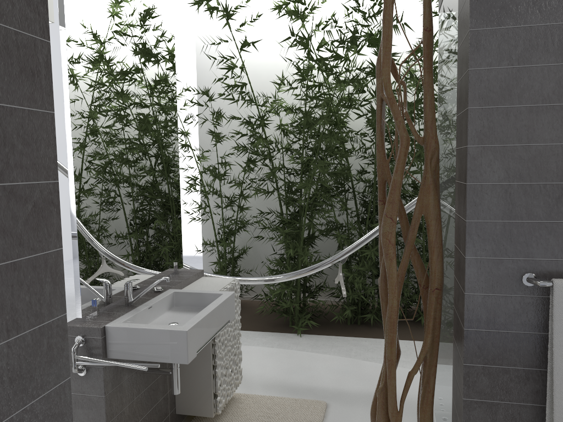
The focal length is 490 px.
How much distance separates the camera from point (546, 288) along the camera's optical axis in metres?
1.71

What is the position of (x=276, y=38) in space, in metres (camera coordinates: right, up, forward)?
(-0.06, 2.10, 5.95)

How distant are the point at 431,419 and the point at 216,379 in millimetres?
1294

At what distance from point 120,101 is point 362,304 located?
12.1 ft

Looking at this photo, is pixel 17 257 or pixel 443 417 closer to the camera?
pixel 17 257

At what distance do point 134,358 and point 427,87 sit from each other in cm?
166

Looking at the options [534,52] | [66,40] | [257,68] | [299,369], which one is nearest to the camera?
[534,52]

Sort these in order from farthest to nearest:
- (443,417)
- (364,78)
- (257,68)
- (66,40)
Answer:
(257,68)
(364,78)
(443,417)
(66,40)

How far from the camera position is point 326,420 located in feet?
9.68

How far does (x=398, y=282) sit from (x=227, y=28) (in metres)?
4.98

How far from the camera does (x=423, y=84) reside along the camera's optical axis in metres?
1.89

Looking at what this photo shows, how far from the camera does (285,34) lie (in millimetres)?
5922

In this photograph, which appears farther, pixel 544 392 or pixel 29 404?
pixel 544 392

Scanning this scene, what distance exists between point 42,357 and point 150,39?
230 cm

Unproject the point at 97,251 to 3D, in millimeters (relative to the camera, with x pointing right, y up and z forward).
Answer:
(-872, -192, 2313)

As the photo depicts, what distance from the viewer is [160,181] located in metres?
2.94

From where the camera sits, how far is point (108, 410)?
2.18 meters

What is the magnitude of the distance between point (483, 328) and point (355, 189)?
4195 millimetres

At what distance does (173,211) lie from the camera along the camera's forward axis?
312 cm

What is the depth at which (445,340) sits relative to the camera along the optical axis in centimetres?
241

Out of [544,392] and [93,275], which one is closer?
[544,392]

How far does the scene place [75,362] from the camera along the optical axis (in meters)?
2.10

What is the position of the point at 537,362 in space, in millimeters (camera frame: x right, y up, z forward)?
(915, -544, 1744)
